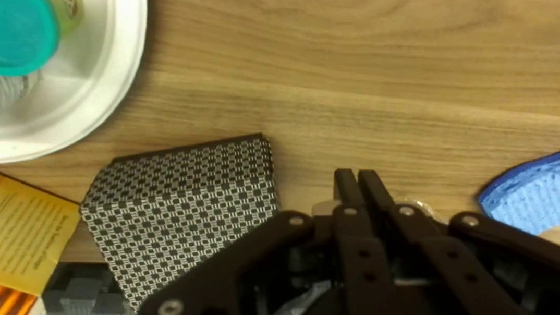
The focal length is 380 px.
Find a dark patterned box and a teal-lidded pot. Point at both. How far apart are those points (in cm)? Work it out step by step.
Dark patterned box: pixel (188, 203), depth ≈ 22.4 cm
Teal-lidded pot: pixel (3, 18), depth ≈ 17.1 cm
Offset across the image ≈ 11.4 cm
Depth offset = 22.4 - 17.1 = 5.3 cm
Total distance = √(offset across the image² + depth offset²) = √(11.4² + 5.3²) = 12.6 cm
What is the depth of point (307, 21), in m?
0.241
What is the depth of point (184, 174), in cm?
23.4
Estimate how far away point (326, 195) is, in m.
0.312
